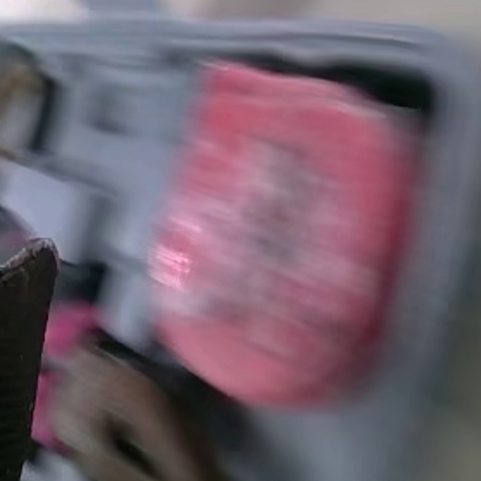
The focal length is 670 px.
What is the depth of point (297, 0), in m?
0.133
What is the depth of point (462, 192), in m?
0.092
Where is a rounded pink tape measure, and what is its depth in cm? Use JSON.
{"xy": [278, 228], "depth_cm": 10.2}
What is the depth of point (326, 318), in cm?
9.5
